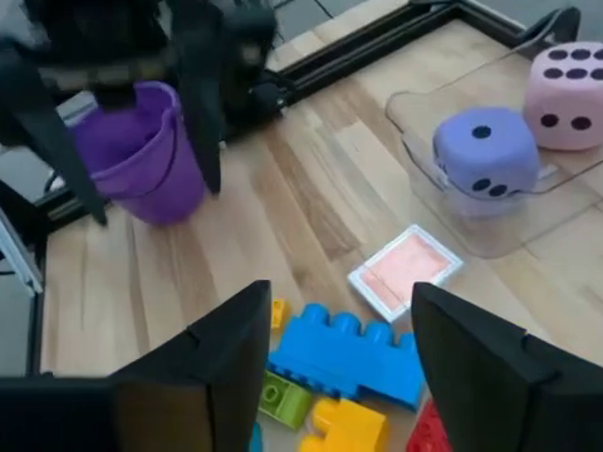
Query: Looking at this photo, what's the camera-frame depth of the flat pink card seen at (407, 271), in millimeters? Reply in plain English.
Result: It's about 390 mm away.
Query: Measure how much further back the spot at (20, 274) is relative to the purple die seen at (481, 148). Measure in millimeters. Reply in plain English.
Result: My estimate is 195 mm.
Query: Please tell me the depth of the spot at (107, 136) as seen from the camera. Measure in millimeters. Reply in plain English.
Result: Around 547 mm.
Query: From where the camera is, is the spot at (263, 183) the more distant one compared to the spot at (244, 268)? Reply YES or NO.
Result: YES
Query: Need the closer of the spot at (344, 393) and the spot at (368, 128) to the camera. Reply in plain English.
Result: The spot at (344, 393), it seems.
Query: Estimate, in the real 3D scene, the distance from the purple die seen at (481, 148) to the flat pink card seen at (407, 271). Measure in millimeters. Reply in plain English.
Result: Roughly 131 mm in a straight line.
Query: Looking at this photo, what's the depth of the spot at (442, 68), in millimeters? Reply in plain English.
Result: Its depth is about 576 mm.
